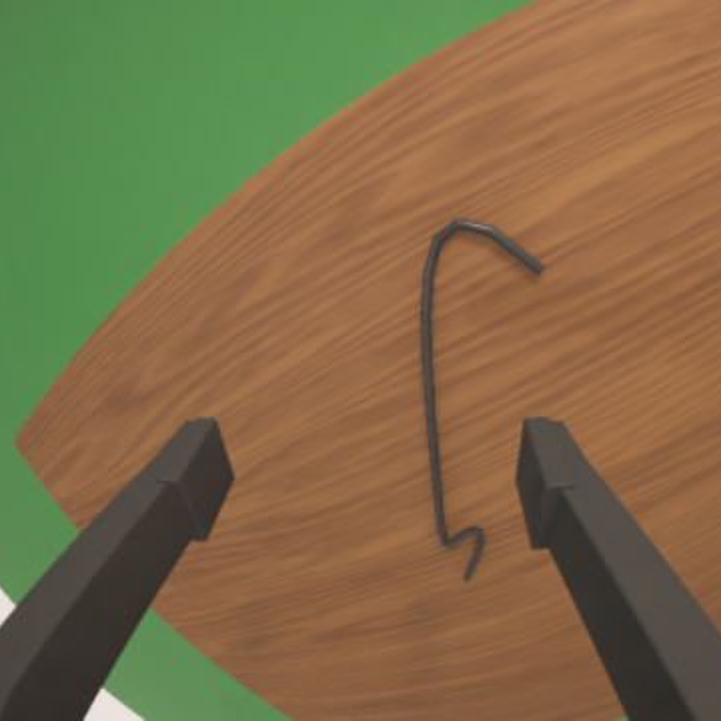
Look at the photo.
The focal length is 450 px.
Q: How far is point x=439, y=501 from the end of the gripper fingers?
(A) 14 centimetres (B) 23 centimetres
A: A
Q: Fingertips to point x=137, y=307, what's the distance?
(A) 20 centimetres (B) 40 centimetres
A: A
